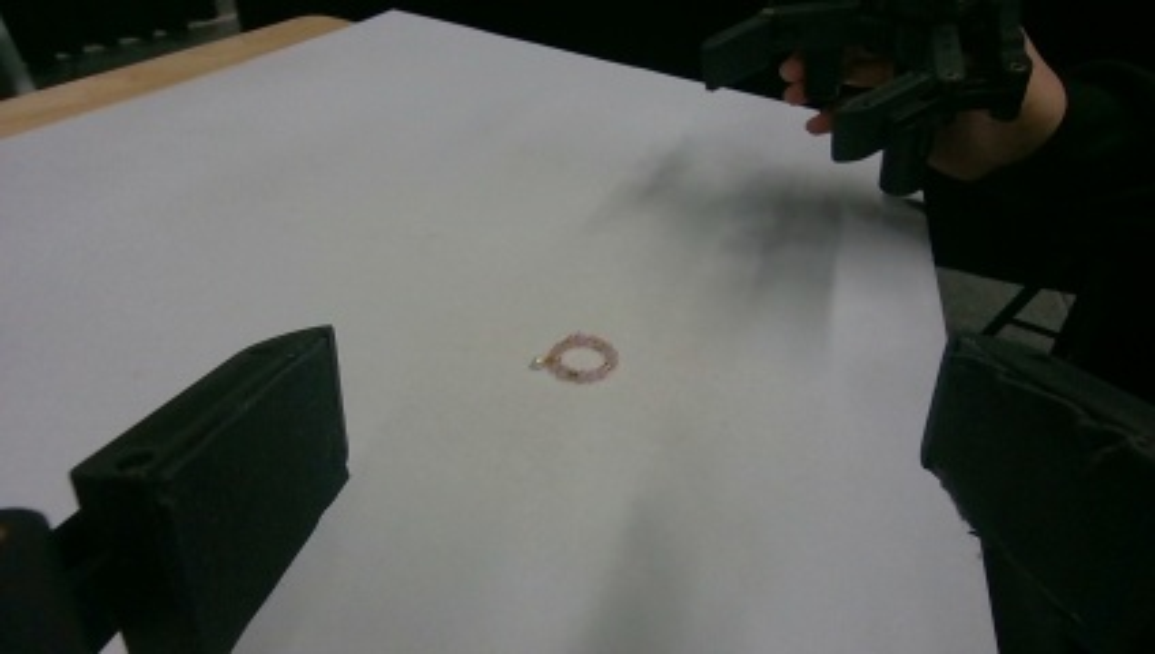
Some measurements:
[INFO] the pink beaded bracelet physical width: 0.030m
